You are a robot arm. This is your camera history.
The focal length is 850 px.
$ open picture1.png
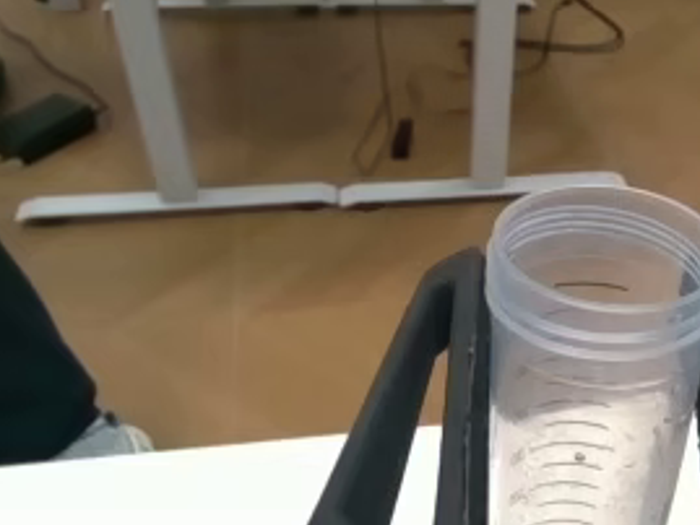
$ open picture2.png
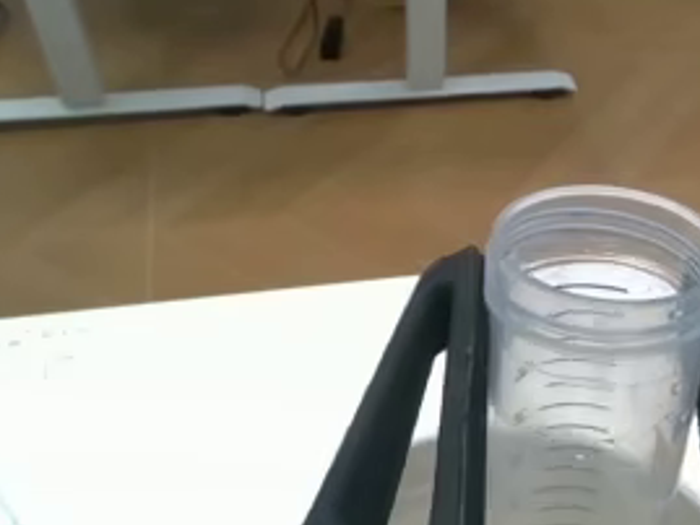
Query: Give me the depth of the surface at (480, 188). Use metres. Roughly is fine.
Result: About 1.4 meters
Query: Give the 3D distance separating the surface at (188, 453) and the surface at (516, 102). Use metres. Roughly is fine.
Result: About 1.5 meters
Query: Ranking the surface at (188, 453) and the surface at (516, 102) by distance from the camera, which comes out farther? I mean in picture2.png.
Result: The surface at (516, 102)
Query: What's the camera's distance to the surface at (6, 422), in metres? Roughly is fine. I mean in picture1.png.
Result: About 1.1 meters
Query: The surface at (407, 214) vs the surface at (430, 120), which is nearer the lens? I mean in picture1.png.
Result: The surface at (407, 214)
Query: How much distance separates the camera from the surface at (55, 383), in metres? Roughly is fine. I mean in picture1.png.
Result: About 1.1 meters
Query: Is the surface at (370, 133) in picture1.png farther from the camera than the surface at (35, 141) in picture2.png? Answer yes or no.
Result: Yes
